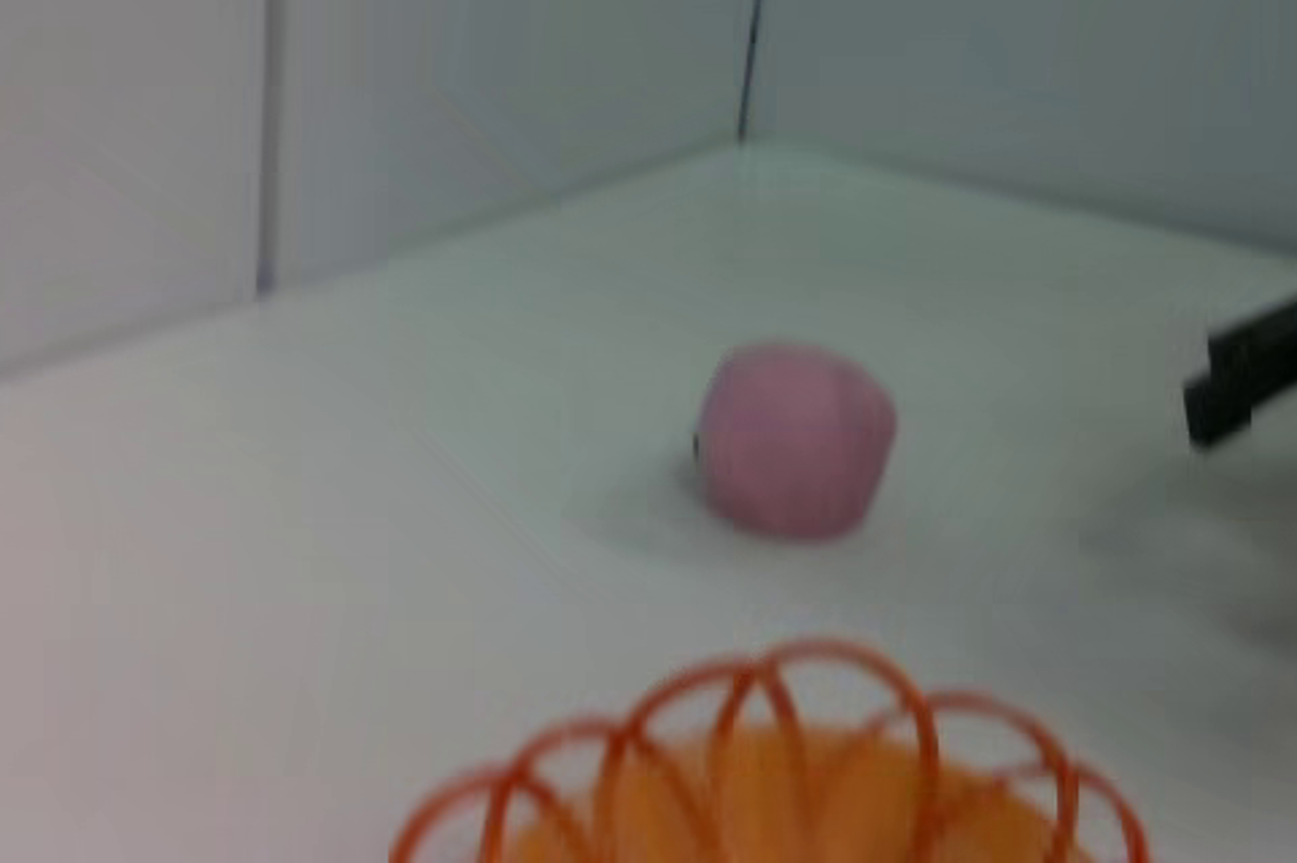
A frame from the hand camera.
Q1. Give your best guess for how wide the peach is. Report lengths in centimeters. A rough figure will do.
A1. The physical width of the peach comes out to 5 cm.

